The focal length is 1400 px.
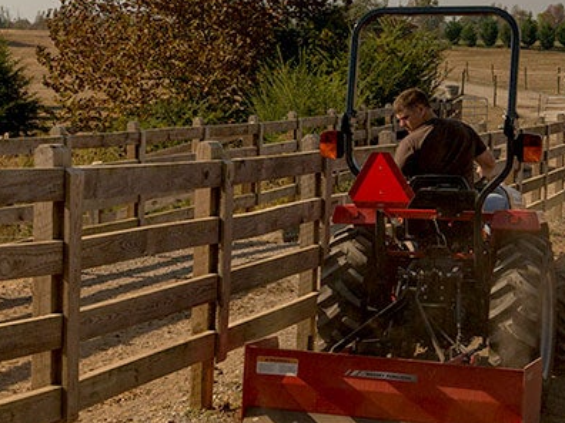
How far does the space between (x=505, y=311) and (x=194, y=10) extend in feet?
75.8

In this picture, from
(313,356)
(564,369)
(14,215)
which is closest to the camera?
(313,356)

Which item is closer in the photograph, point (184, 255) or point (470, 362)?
point (470, 362)

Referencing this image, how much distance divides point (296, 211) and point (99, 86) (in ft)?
76.2

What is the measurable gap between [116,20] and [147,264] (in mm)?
17621

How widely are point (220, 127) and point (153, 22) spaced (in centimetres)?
1347

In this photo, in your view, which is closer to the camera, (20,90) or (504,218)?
(504,218)

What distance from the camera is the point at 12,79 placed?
26066mm

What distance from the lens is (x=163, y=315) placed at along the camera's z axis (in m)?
7.25

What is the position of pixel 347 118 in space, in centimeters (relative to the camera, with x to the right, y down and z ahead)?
(39, -55, 833)

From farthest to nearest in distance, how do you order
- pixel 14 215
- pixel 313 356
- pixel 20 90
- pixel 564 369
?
pixel 20 90
pixel 14 215
pixel 564 369
pixel 313 356

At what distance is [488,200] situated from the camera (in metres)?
8.49

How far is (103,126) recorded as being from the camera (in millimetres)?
32206

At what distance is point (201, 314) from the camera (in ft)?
25.6

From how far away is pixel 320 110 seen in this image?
79.6ft

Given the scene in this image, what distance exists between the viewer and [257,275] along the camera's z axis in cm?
836

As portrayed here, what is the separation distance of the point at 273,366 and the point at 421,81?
70.9ft

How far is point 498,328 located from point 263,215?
1654mm

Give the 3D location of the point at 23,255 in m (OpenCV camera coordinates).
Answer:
(-1.09, 0.19, 5.92)

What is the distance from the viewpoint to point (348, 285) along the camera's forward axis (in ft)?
26.1

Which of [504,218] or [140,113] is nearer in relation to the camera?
[504,218]

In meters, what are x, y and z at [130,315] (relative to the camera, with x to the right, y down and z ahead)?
(-0.75, 0.51, 6.93)

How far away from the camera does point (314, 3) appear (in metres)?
32.2
